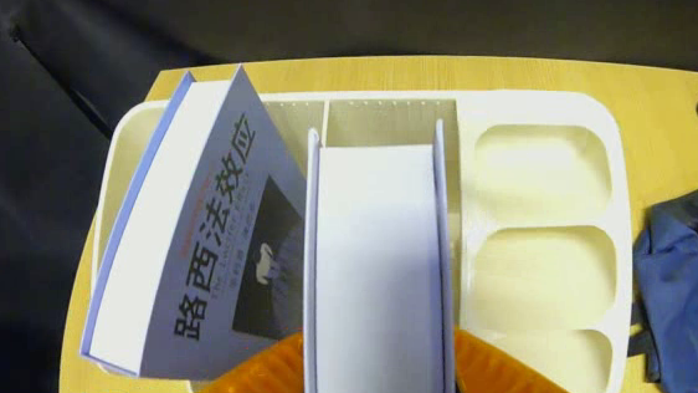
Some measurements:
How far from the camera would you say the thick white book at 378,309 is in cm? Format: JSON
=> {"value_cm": 10.1}
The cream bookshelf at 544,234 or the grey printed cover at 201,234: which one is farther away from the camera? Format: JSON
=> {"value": "cream bookshelf"}
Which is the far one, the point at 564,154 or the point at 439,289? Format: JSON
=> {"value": "point at 564,154"}
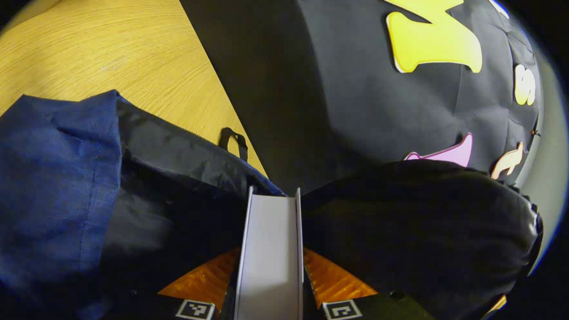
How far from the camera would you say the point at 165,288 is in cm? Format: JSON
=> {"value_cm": 7.0}
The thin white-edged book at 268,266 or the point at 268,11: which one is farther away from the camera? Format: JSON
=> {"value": "point at 268,11"}
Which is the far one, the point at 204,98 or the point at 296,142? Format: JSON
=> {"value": "point at 296,142"}
